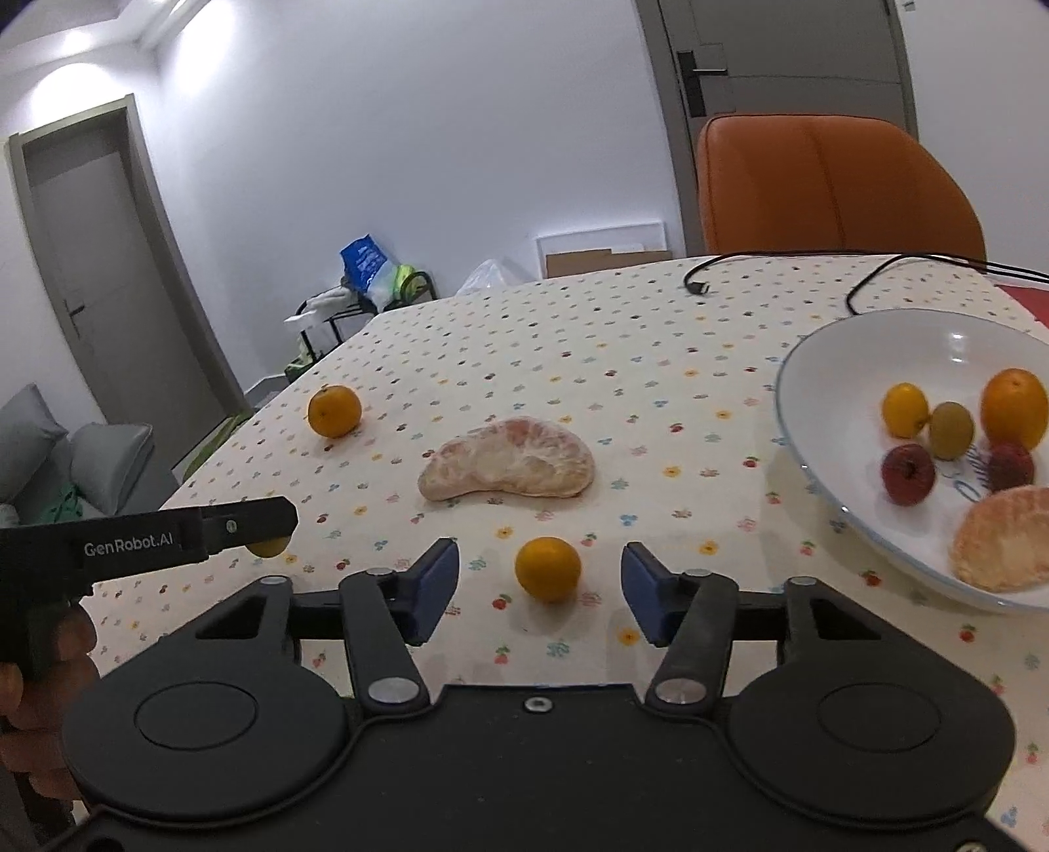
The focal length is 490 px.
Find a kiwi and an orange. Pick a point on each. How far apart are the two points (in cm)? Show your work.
Kiwi: pixel (952, 430), depth ≈ 15.8 cm
Orange: pixel (548, 566), depth ≈ 17.0 cm
Offset across the image ≈ 18.5 cm
Depth offset = 17.0 - 15.8 = 1.2 cm
Total distance = √(offset across the image² + depth offset²) = √(18.5² + 1.2²) = 18.5 cm
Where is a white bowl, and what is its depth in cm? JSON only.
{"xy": [836, 377], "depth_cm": 20.9}
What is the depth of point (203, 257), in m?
2.121
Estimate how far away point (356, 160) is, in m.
1.654
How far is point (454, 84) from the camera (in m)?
1.397
